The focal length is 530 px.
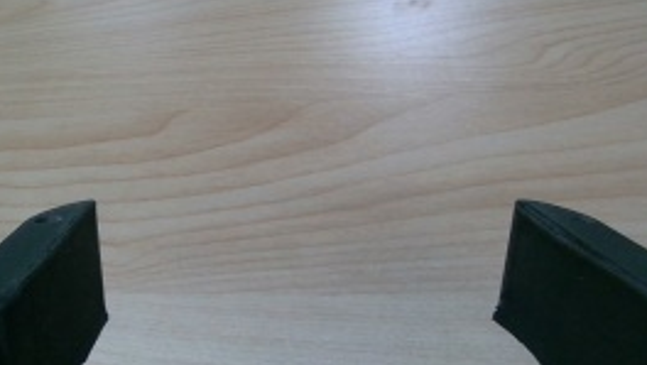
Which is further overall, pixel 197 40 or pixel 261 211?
pixel 197 40

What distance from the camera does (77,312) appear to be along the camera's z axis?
0.256 feet

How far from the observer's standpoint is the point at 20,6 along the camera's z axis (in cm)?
29.0

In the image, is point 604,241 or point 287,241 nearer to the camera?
point 604,241

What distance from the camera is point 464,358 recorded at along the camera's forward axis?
0.153 meters

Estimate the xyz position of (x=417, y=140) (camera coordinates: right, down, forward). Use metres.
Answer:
(0.034, -0.015, 0.203)

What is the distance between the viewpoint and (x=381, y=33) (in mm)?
243

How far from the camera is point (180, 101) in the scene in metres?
0.228

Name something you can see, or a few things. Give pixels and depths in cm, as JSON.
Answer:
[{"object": "smooth light-brown wooden table", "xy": [329, 104], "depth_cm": 21.9}]

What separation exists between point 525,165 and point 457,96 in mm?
40

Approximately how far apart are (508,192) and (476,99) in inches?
1.75

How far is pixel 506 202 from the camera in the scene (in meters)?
0.184

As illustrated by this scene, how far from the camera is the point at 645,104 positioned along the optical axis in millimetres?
204

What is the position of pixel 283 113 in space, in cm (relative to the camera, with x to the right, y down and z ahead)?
(-1.7, -2.8, 21.7)

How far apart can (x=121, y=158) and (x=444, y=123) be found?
0.128 metres

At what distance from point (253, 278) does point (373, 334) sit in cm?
4.2

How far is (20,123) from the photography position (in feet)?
0.749
